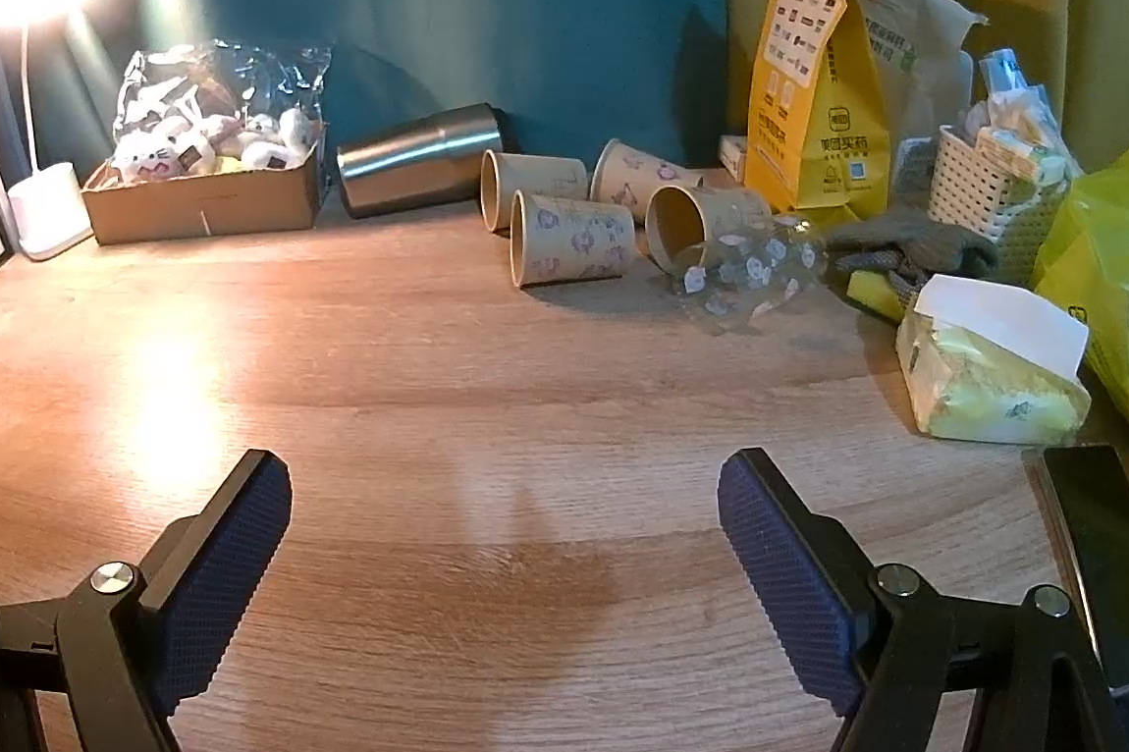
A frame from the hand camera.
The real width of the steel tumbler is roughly 8.4 centimeters.
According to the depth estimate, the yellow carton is 41.0 centimeters from the camera.
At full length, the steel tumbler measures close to 16.4 centimeters.
